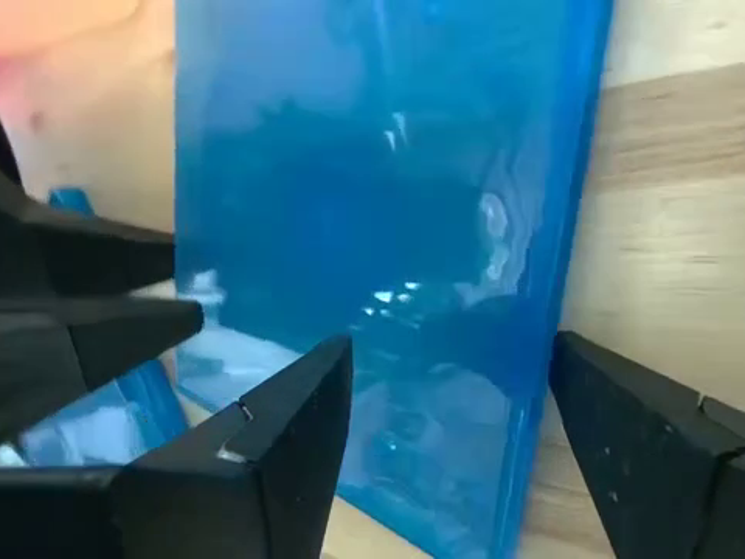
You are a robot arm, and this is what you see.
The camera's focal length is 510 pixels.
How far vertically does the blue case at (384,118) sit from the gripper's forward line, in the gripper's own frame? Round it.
5 cm up in the wrist view.
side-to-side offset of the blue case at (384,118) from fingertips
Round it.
Approximately 2 cm to the left.
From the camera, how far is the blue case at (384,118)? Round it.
Looks like 13 cm.
